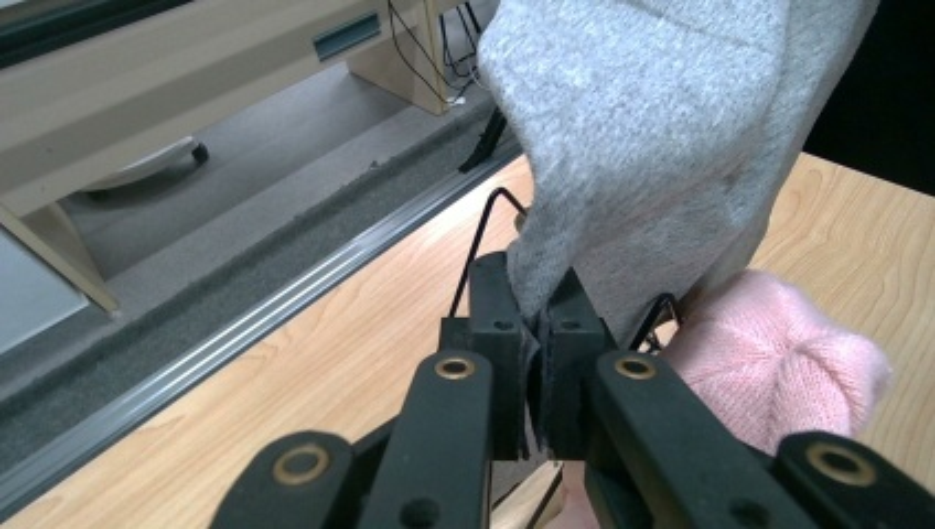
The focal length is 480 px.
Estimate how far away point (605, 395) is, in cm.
6.9
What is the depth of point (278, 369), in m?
0.38
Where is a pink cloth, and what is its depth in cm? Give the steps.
Position in the image: (788, 375)
Edges: (693, 309), (859, 429)
Apparent size = √((859 - 693)² + (429 - 309)²) = 205 px
Actual size ≈ 6.1 cm
Depth = focal length × actual size / apparent size = 480 × 6.1 / 205 = 14.3 cm
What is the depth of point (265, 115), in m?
1.79
